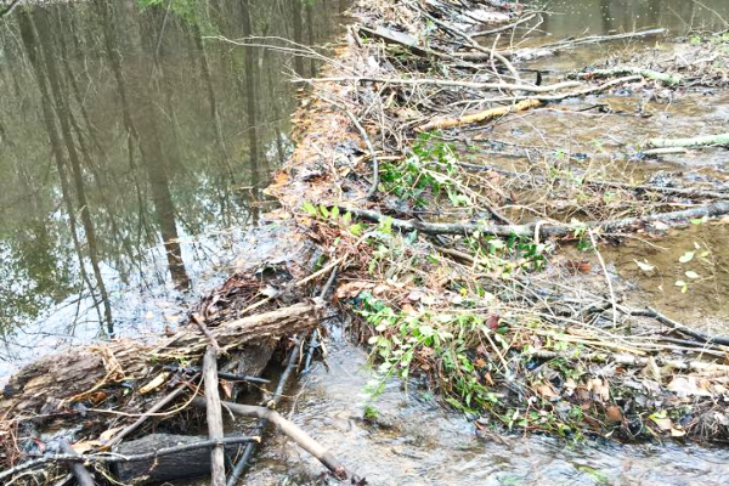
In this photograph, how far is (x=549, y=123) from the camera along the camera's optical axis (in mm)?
8367

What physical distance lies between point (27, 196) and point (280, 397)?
4.83 m

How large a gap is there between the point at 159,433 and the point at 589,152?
20.0ft

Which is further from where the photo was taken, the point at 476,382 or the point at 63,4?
the point at 63,4

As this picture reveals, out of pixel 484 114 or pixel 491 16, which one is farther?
pixel 491 16

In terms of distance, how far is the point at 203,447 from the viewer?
3.02 metres

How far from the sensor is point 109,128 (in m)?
8.46

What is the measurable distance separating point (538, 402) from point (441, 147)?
3.74 metres

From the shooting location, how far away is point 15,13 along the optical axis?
15820 mm

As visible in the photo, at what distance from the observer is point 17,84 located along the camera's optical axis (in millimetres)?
10602

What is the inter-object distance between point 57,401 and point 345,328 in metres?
1.98

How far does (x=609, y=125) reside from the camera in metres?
8.10

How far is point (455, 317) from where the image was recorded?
3.62 m

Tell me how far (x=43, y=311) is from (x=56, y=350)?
702mm

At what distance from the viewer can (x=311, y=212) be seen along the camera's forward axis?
15.7 feet

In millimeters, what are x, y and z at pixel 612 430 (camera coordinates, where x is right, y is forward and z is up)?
(1428, 3252, -1079)

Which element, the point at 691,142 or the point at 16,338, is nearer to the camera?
the point at 16,338

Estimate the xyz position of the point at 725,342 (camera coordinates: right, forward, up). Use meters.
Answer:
(2.35, 3.67, -0.64)

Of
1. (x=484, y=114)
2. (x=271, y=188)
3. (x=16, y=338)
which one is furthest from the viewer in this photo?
(x=484, y=114)

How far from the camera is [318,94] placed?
27.5 ft

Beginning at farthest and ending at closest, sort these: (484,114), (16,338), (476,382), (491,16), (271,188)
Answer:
(491,16)
(484,114)
(271,188)
(16,338)
(476,382)

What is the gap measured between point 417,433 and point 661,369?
1556mm

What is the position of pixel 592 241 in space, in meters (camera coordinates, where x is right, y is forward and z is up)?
(1.94, 4.82, 0.02)
